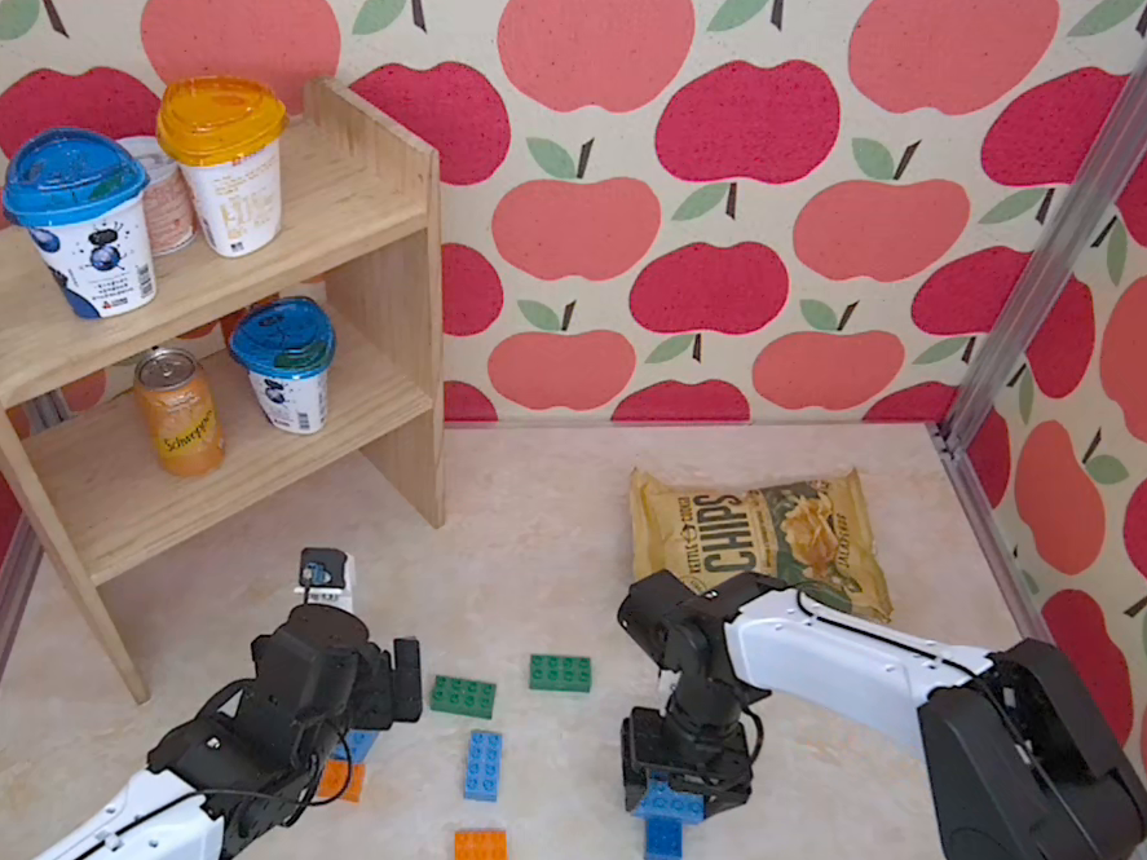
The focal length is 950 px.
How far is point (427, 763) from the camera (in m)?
0.947
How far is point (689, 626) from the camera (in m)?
0.709
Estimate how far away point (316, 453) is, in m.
0.924
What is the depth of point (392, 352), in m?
0.989
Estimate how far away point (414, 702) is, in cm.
76.3
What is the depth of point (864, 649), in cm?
58.9
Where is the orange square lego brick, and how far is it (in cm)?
(475, 850), 87.1 cm
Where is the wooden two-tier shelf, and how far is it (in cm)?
(362, 250), 78.5 cm
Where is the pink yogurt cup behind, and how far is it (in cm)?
(177, 233), 76.0 cm
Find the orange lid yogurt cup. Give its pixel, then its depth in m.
(238, 207), 0.722 m
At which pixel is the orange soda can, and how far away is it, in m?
(177, 405), 0.818 m
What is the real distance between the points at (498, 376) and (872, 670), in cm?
73.3
